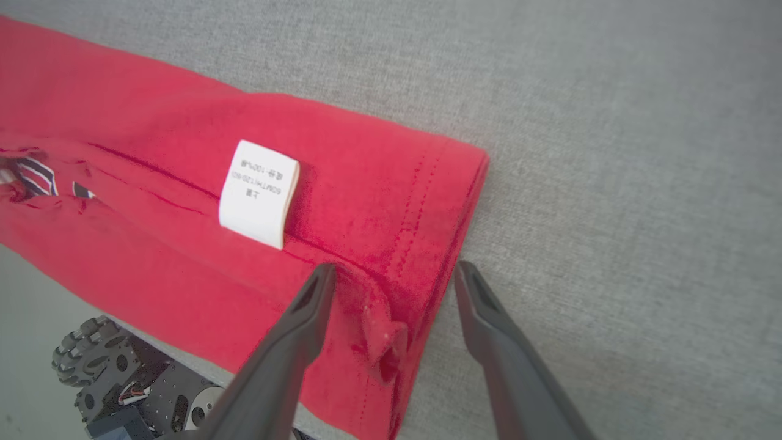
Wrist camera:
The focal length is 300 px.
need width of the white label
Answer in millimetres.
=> 24 mm
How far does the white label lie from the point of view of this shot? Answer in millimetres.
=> 100 mm
